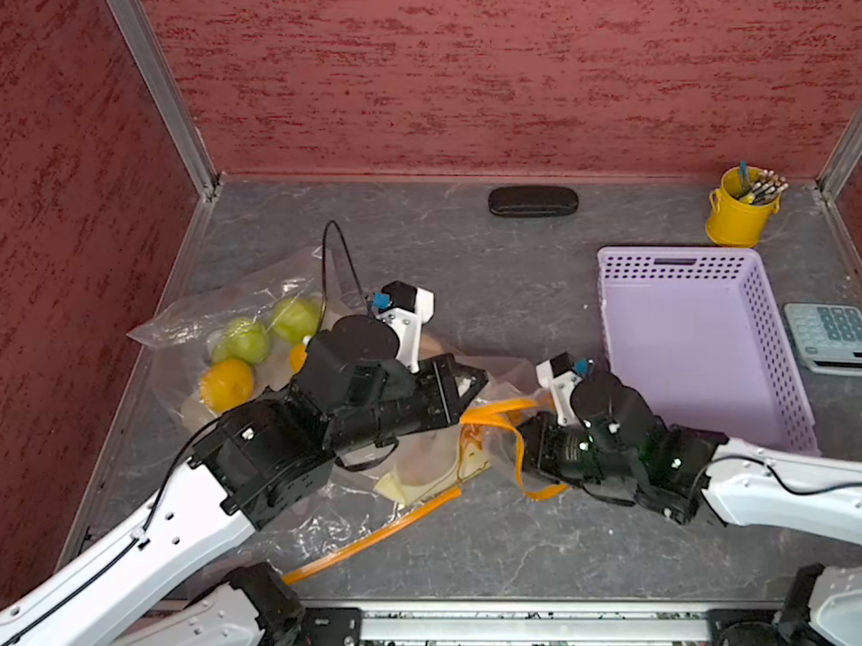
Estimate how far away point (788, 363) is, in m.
0.911
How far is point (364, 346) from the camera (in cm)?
52.1
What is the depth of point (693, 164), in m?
1.229
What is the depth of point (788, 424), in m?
0.902
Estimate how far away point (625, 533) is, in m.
0.837
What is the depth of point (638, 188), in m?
1.230
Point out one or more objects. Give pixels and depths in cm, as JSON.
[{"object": "pens in cup", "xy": [757, 186], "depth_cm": 99.7}, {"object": "yellow pen cup", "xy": [738, 212], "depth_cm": 107.5}, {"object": "grey desk calculator", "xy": [830, 339], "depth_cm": 100.1}, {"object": "black glasses case", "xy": [514, 198], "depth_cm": 118.1}]
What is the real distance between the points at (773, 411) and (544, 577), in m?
0.404
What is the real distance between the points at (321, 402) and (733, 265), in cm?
74.7
